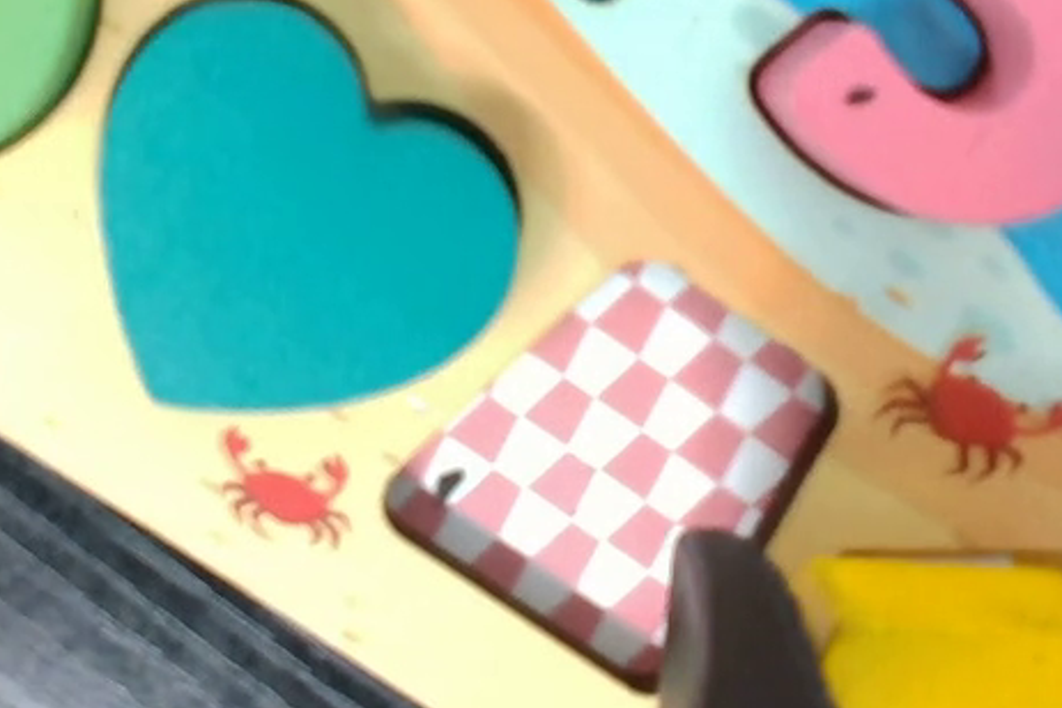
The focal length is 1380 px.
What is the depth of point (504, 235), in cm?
11.5
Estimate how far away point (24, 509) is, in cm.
13.9
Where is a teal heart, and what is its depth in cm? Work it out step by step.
Pixel: (311, 242)
Endpoints: (102, 201), (513, 201)
Apparent span = 513 - 102 = 411 px
Actual span ≈ 3.4 cm
Depth = focal length × actual span / apparent span = 1380 × 3.4 / 411 = 11.4 cm
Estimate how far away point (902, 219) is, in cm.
12.0
